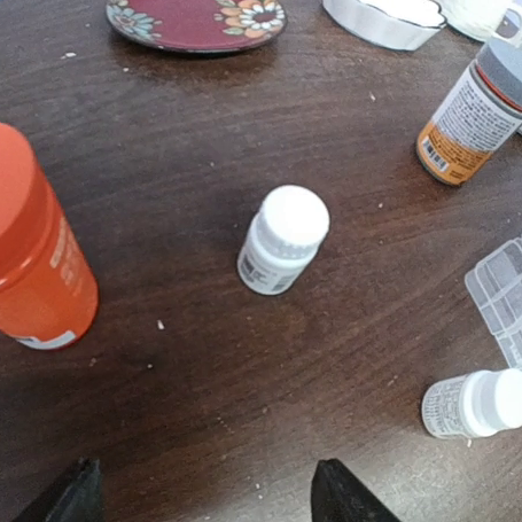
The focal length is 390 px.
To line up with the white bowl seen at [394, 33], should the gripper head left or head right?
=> right
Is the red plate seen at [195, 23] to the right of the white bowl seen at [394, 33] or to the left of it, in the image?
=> left
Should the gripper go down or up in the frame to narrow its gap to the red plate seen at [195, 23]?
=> up
